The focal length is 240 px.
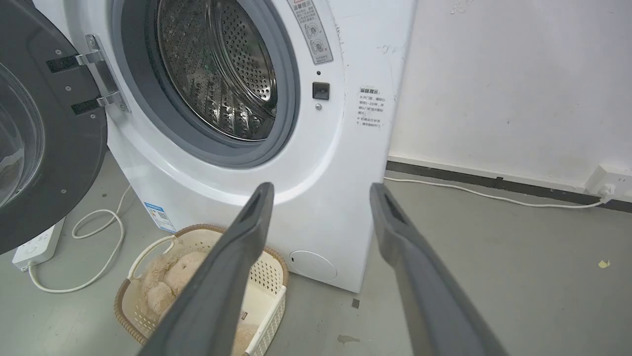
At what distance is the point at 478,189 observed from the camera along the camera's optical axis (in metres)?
0.84

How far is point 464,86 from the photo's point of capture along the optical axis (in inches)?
27.59

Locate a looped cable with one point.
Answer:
[121,228]

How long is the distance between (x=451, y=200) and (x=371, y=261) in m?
0.39

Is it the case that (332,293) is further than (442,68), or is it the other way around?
(442,68)

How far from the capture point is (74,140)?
416mm

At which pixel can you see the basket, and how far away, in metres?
(276, 262), 0.498 metres

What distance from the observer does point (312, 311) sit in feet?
1.82

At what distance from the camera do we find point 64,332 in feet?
1.72

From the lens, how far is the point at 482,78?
674mm

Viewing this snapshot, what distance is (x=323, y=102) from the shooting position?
323 mm

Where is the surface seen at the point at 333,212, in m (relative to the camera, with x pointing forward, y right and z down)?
(0.414, 0.033, 0.064)

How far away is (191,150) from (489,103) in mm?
811

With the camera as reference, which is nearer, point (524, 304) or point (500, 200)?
point (524, 304)

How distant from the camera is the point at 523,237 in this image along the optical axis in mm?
686

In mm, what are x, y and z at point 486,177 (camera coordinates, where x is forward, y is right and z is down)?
(826, 602, 9)

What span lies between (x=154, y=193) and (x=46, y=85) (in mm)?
300

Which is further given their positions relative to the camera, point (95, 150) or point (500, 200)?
point (500, 200)

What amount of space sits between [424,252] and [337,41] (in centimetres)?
26.4

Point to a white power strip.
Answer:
(34, 247)
